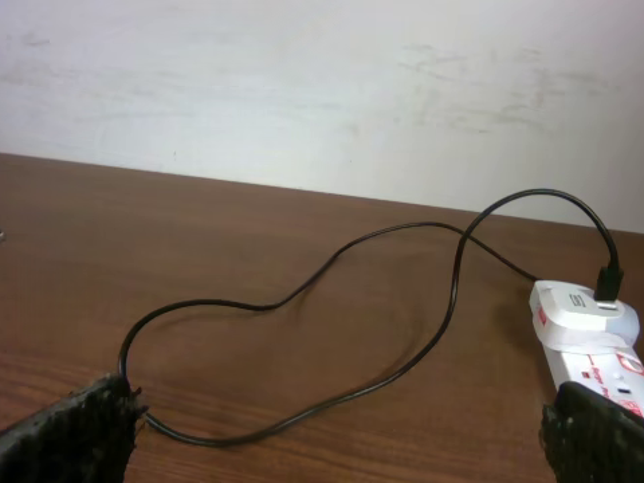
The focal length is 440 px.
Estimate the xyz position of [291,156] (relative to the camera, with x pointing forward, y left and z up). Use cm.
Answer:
(63.9, 4.3, 12.4)

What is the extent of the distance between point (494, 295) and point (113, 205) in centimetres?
48.4

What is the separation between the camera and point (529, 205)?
0.60m

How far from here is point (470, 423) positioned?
30.0cm

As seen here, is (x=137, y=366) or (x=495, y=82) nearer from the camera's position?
(x=137, y=366)

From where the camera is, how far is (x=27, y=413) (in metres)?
0.30

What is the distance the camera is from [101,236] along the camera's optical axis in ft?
1.69

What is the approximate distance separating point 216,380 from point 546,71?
511 millimetres

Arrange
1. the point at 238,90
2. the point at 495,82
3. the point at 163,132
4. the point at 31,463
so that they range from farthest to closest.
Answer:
the point at 163,132 > the point at 238,90 > the point at 495,82 > the point at 31,463

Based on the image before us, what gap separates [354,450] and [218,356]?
0.437 feet

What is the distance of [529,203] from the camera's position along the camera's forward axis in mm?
603

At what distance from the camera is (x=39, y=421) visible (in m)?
0.07

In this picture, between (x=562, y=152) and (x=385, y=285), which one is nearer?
(x=385, y=285)

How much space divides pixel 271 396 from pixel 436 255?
0.885 feet

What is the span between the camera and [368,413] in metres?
0.31

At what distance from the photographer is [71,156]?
0.71 meters

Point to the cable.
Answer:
(311, 279)

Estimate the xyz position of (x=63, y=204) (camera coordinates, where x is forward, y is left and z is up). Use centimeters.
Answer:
(58.2, 33.4, 4.8)
